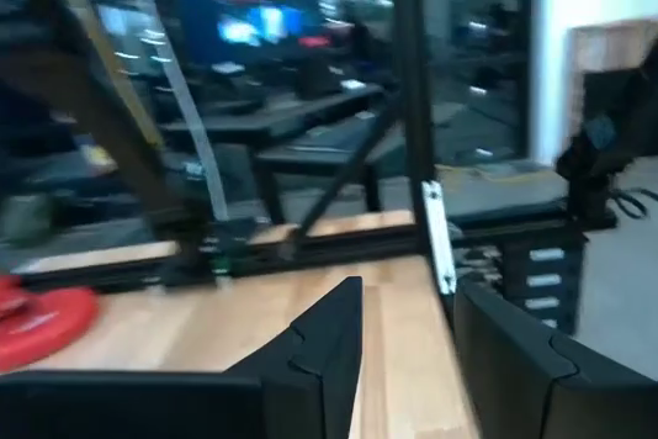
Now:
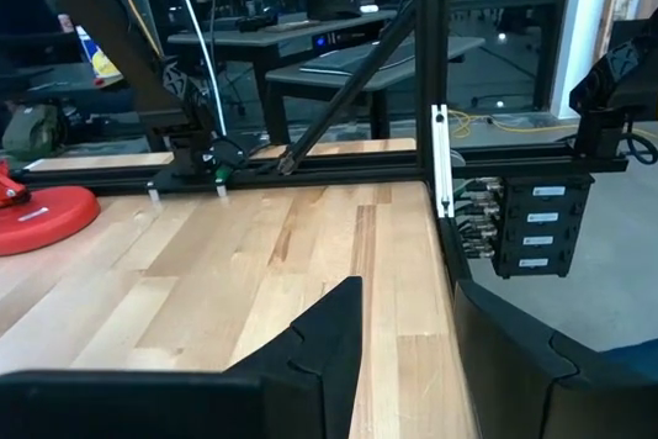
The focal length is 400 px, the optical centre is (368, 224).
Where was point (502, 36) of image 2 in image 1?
[477, 90]
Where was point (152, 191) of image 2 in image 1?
[157, 286]
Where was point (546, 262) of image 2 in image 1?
[554, 323]
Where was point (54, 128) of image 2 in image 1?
[51, 215]
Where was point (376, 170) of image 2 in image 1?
[375, 248]
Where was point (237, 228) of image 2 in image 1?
[242, 321]
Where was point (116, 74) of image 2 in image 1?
[111, 163]
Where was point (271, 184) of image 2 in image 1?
[273, 269]
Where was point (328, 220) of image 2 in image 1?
hidden
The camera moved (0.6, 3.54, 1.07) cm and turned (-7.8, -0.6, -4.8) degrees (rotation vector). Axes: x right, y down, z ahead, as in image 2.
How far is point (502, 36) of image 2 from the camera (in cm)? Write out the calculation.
Same point in image 1: (477, 90)
Lens distortion: small
With the camera's turn undone = (477, 90) rotated by (7.8, 0.6, 4.8) degrees = (502, 36)
Disparity in x = 502 - 502 = 0 px, too small to triangulate
Depth by eye: about 312.4 cm
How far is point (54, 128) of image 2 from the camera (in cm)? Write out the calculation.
Same point in image 1: (51, 215)
Lens distortion: small
With the camera's turn undone = (51, 215) rotated by (7.8, 0.6, 4.8) degrees = (57, 134)
Disparity in y = 134 - 128 = 6 px, too small to triangulate
Depth by eye: about 305.7 cm
